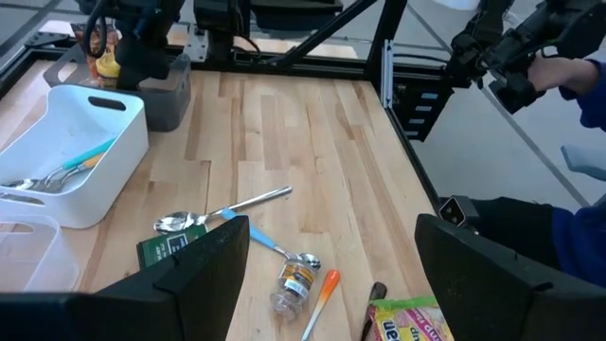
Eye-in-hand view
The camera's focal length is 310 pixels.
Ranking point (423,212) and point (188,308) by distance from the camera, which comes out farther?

Point (423,212)

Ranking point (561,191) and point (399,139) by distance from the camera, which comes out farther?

Point (561,191)

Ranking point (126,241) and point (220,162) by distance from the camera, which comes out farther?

Point (220,162)

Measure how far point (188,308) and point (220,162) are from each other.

45.6 cm

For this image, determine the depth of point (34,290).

28.9 cm

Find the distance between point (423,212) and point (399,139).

17.6 cm

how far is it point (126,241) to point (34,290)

10.7 cm

